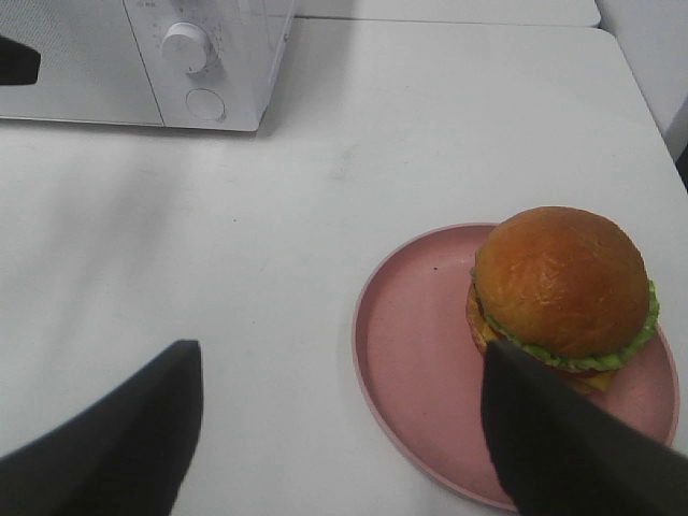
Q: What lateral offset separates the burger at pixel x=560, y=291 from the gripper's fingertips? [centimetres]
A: Estimate: 11.4 centimetres to the right.
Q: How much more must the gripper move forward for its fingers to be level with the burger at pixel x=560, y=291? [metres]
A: Looks like 0.146 metres.
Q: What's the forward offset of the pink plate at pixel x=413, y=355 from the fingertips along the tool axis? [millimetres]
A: About 219 millimetres, forward only.
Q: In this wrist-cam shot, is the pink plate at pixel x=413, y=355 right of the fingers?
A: Yes
